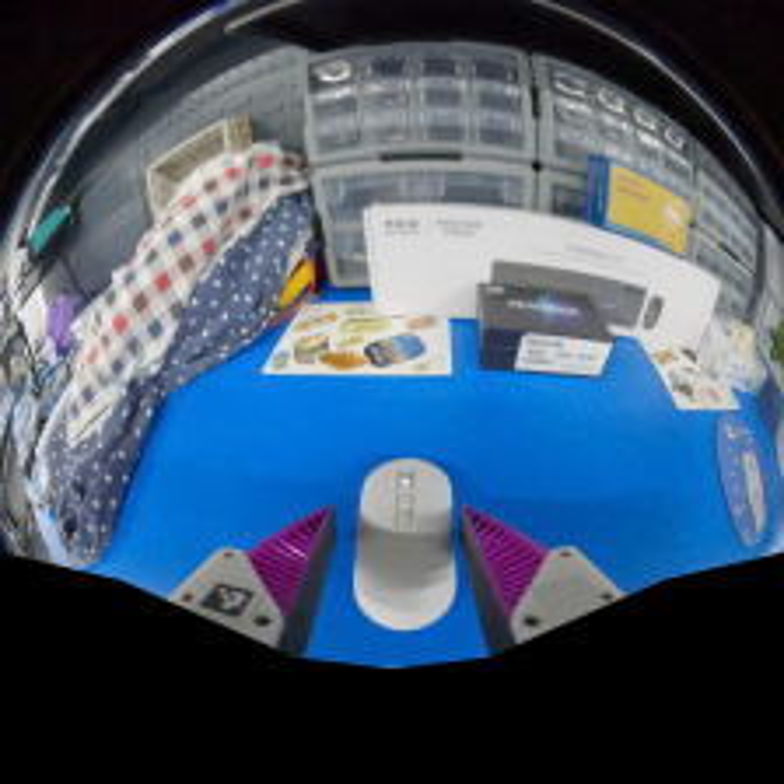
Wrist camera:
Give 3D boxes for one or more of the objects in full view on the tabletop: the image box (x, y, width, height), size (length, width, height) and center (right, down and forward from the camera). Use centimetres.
1. white computer mouse: [354, 458, 101, 172], [11.7, 6.1, 2.6], [0.8, 9.6, 17.8] cm

